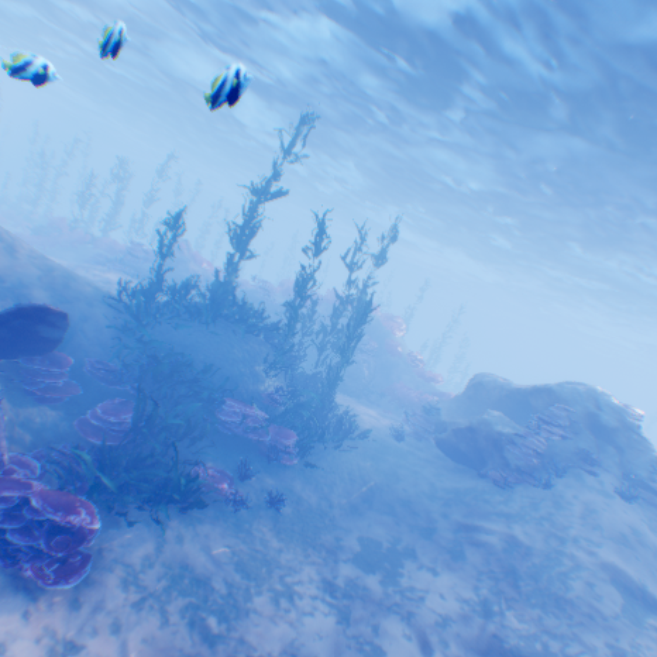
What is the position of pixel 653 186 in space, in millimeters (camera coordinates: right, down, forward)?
(12431, -5319, 17829)

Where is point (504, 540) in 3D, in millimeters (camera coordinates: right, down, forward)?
(4161, 5050, 10255)

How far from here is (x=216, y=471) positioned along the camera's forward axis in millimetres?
9993

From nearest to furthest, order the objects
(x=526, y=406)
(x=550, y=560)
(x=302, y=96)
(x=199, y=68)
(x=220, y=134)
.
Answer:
(x=550, y=560), (x=526, y=406), (x=302, y=96), (x=199, y=68), (x=220, y=134)

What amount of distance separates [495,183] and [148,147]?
57.2 meters

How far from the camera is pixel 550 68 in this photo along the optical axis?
1397 centimetres

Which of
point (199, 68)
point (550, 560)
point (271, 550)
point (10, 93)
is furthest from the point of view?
point (10, 93)

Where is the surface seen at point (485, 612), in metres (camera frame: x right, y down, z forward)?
(3.16, 5.71, 8.54)

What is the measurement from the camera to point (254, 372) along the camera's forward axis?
13.5 meters

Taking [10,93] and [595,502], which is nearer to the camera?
[595,502]

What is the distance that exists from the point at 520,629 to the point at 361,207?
4041cm

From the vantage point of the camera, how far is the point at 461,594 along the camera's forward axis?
8.93m

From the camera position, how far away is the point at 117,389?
431 inches

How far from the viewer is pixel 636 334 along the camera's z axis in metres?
48.1

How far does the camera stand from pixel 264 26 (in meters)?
18.9

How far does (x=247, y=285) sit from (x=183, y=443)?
18.5 metres

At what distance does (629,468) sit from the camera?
12.9m

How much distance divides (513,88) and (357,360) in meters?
12.7

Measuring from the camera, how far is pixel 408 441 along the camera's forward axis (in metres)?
16.4

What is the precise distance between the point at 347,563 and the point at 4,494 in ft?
20.9

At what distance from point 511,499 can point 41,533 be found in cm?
1053

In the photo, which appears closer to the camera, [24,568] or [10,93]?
[24,568]

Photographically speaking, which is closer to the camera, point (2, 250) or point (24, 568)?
point (24, 568)
